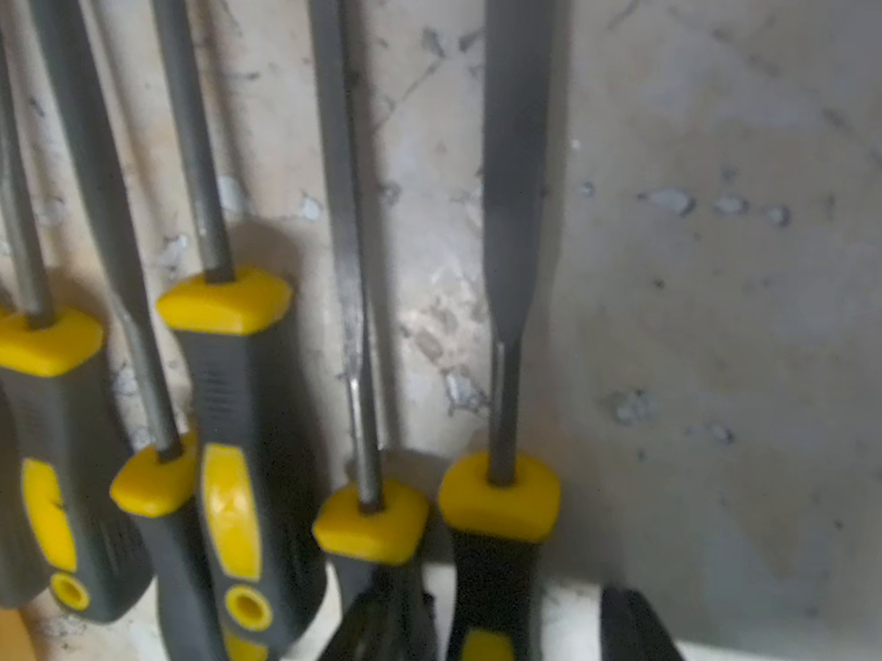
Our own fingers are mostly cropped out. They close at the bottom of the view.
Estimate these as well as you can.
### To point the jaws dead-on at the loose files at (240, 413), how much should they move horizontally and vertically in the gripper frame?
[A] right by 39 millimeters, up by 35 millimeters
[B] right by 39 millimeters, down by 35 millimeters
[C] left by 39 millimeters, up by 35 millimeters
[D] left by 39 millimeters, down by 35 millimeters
[C] left by 39 millimeters, up by 35 millimeters

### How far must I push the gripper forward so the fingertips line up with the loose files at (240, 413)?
7 millimeters.

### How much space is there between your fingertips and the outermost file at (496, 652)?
7 millimeters.

